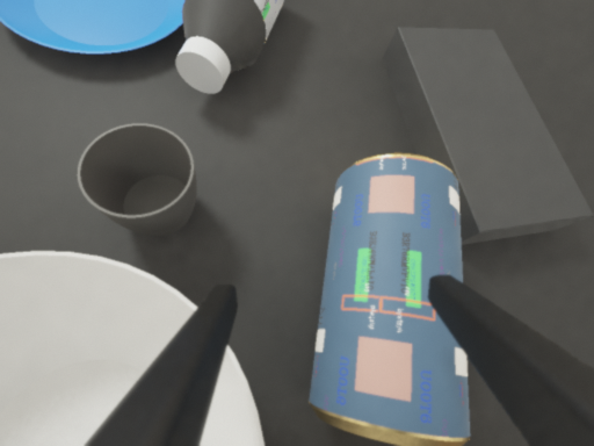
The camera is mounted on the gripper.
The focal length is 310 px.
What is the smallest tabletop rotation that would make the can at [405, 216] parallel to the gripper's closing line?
About 79°.
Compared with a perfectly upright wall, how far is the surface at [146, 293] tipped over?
About 25°.
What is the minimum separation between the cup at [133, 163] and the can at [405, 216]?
About 7.3 cm.
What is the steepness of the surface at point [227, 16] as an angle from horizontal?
About 36°.
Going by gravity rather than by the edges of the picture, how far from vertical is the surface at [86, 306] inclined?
About 34°.
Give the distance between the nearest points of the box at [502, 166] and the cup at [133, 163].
About 15.6 cm.
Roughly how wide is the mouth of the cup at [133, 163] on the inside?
About 4.7 cm.
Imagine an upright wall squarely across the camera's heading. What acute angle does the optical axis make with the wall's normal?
About 67°.
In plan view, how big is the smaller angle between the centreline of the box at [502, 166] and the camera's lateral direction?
About 79°.
